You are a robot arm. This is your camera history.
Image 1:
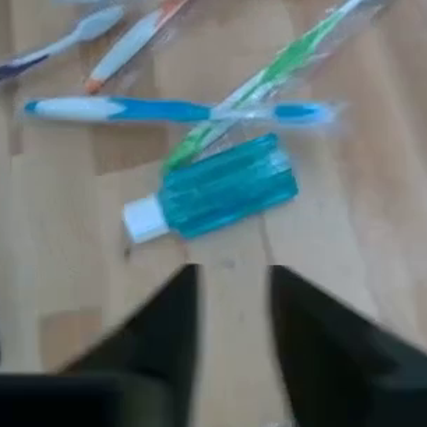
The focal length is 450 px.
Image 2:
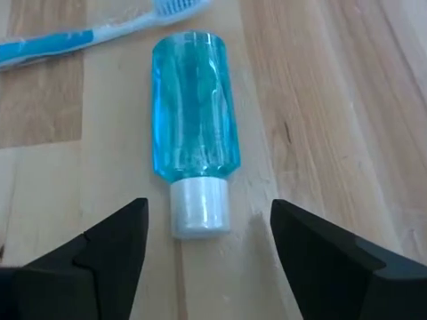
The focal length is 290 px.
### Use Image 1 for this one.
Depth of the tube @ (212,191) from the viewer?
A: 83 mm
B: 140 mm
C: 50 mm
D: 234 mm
D: 234 mm

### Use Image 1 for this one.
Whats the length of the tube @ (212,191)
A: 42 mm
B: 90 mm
B: 90 mm

